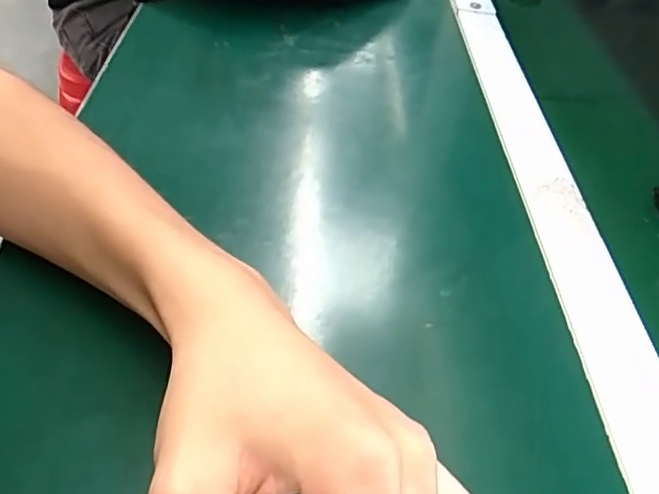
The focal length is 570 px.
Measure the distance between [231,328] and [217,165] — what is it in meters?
0.194

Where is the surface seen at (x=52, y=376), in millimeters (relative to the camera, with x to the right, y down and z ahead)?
(-122, 57, 244)

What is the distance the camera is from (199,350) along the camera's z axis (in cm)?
19.9

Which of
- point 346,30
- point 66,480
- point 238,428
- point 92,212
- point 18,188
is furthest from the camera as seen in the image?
point 346,30

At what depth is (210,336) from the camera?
0.204 metres

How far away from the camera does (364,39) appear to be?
1.760 ft

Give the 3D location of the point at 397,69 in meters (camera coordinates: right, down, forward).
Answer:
(0.057, -0.147, 0.495)

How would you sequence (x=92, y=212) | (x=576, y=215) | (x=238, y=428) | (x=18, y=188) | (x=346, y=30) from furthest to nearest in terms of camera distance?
(x=346, y=30) → (x=576, y=215) → (x=18, y=188) → (x=92, y=212) → (x=238, y=428)

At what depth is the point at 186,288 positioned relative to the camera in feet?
0.715

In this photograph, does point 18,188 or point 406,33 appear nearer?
point 18,188

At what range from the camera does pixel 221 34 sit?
51.8 cm

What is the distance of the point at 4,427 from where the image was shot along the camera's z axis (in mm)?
225

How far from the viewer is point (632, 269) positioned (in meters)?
0.933

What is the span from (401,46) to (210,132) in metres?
0.216

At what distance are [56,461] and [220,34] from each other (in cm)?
40.4

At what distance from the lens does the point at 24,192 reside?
268 millimetres

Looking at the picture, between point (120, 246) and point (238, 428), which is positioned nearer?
point (238, 428)

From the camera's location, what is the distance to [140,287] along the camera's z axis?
0.232 m

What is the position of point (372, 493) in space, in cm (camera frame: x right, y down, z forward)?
(1.1, 6.7, 14.8)

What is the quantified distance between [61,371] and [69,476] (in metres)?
0.052

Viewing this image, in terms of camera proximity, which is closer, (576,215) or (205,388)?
(205,388)

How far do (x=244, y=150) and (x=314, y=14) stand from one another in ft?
0.768

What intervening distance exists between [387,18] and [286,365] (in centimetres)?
45.9
